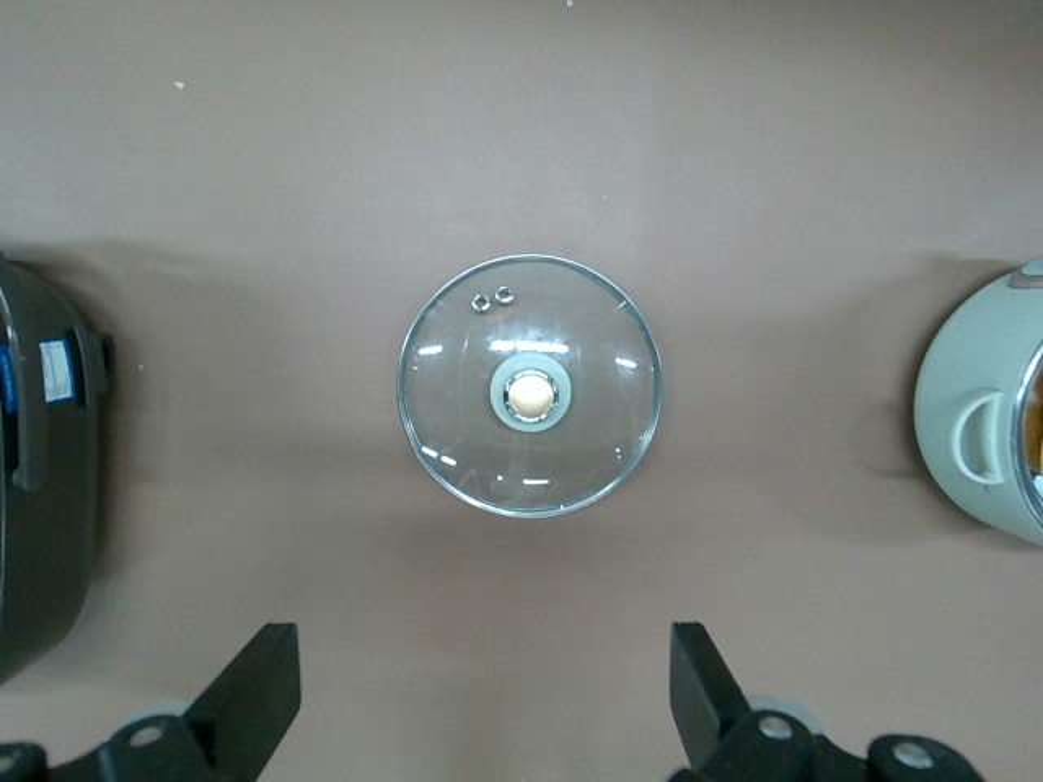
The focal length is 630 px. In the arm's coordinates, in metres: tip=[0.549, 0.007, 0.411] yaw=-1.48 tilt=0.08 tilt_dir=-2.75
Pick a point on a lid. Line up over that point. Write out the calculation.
Lid: pixel (530, 373)
Spot straight below the gripper: (504, 393)
Gap right in the image ≈ 0.023 m
Gap up in the image ≈ 0.018 m
Image right, in the arm's axes = (cos(yaw), sin(yaw)) = (cos(-1.48), sin(-1.48)) = (0.091, -0.996)
Image up, in the arm's axes = (-sin(yaw), cos(yaw)) = (0.996, 0.091)
Move = gap right · image right + gap up · image up = 0.023 · (0.091, -0.996) + 0.018 · (0.996, 0.091) = (0.020, -0.021) m
Goal = tip + move = (0.549, 0.007) + (0.020, -0.021) = (0.569, -0.014) m
Distance to move = √(0.020² + (-0.021)²) = 0.029 m
Lined up to begin with (within 0.02 m)? 0.029 ≥ 0.02, so no
